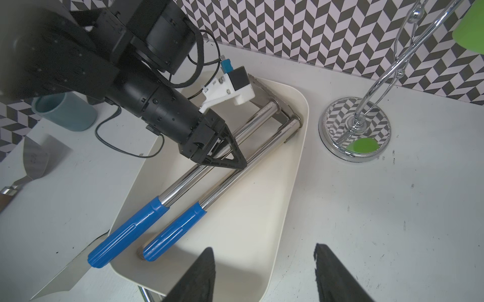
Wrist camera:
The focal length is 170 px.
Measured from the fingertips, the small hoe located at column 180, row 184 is 0.22 m away.
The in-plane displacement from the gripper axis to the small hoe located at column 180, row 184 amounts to 0.12 m left and 0.08 m down.
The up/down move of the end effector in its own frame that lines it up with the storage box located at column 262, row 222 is 0.16 m down.
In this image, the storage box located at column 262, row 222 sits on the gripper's right.
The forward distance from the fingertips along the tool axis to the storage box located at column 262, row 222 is 0.17 m.
